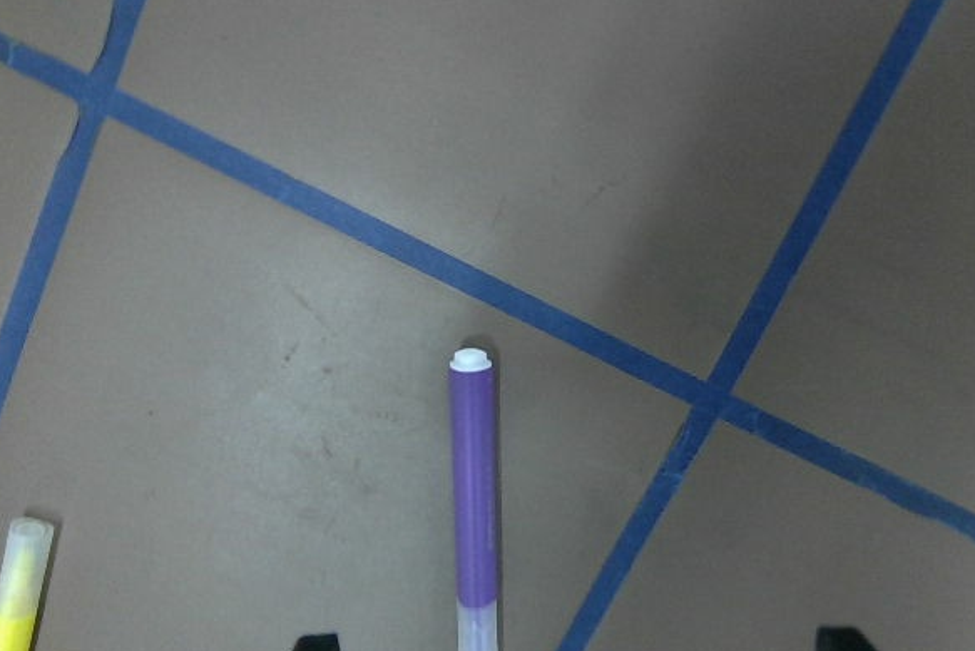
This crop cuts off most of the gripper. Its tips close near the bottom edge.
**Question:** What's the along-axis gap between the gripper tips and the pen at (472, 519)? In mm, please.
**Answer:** That'd be 128 millimeters.

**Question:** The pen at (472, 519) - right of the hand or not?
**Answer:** nope

